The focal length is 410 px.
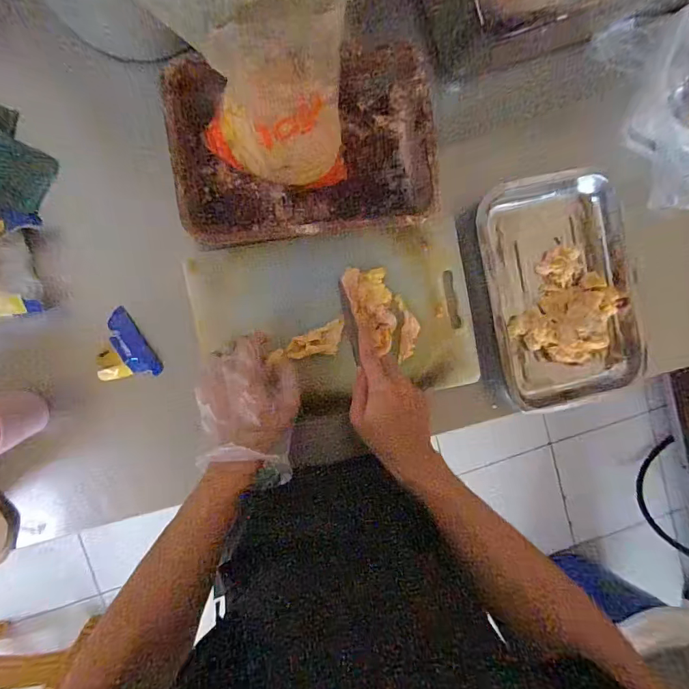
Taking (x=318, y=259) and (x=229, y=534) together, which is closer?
(x=229, y=534)

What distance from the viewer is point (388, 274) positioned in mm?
539

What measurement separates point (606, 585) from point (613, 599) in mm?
42

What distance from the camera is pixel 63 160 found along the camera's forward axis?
67.5cm

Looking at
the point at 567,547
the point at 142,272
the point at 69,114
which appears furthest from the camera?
the point at 567,547

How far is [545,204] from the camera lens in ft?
1.868

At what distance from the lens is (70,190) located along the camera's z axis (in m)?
0.692

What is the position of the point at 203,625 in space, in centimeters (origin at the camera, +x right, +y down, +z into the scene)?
(-12.7, 25.3, 35.3)

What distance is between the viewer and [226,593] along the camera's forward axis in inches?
14.84

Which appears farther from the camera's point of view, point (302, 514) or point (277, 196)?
point (277, 196)

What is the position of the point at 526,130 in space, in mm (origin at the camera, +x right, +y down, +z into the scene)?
(254, -299, 611)

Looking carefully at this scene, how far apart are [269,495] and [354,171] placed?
1.351ft

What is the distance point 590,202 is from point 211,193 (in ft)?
1.620

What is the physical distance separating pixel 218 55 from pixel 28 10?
0.447 meters

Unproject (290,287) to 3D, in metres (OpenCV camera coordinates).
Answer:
(-0.070, -0.071, 0.523)

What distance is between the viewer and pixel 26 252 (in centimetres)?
45.9

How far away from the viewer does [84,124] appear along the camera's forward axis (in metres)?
0.680

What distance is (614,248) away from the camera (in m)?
0.582

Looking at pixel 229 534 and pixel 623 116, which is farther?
pixel 623 116

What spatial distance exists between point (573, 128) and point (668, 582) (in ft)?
5.615

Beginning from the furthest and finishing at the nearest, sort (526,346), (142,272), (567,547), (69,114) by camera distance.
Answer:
(567,547), (142,272), (69,114), (526,346)

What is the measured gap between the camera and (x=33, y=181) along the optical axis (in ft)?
1.518

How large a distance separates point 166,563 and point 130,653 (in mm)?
69
